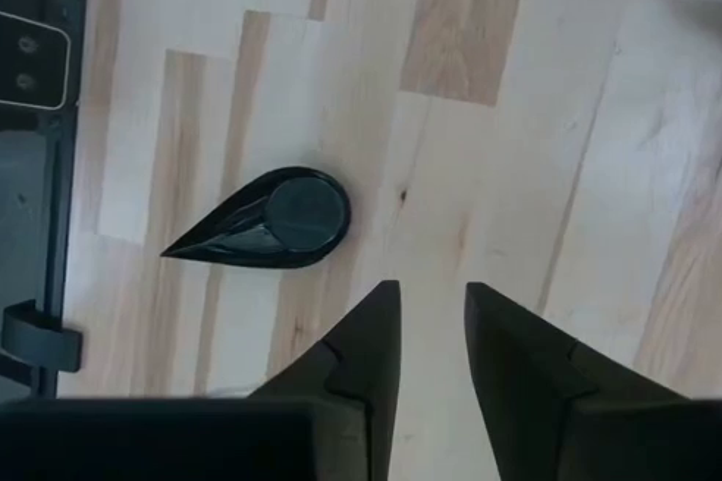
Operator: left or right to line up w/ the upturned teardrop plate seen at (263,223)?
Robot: Left.
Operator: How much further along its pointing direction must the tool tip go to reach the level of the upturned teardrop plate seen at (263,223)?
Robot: 12.4 cm.
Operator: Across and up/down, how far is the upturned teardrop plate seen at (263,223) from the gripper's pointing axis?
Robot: Left by 7.2 cm, then down by 2.8 cm.
